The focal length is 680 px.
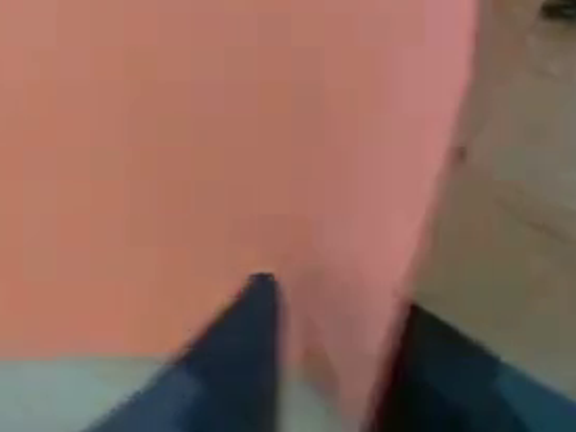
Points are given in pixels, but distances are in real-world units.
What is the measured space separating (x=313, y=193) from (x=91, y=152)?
42 millimetres

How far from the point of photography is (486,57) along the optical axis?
0.310 ft

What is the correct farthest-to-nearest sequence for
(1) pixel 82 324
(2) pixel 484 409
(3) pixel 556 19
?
(1) pixel 82 324, (3) pixel 556 19, (2) pixel 484 409

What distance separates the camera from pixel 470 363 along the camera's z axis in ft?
0.245

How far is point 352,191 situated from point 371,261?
0.037 feet

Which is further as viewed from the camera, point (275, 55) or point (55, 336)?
point (55, 336)

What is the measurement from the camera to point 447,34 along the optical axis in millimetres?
93

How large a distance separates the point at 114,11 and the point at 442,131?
5.7 centimetres

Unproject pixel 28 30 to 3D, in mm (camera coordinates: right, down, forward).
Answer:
(-46, -33, 117)

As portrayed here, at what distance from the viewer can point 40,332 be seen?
0.478ft

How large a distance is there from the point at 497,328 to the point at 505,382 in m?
0.036

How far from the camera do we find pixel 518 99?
9.5 centimetres

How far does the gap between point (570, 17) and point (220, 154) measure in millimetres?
55

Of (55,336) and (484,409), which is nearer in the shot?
(484,409)

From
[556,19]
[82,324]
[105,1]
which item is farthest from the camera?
[82,324]

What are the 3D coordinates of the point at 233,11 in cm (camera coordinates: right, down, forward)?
(-0.8, -3.1, 10.3)

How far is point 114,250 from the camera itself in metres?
0.131

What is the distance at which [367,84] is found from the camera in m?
0.099

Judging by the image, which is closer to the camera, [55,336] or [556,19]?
[556,19]

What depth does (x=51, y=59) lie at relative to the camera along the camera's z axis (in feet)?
0.385

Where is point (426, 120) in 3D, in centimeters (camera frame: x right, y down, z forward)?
(2.0, -1.4, 9.7)

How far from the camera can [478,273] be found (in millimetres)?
104

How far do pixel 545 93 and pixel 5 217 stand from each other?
10.5 cm
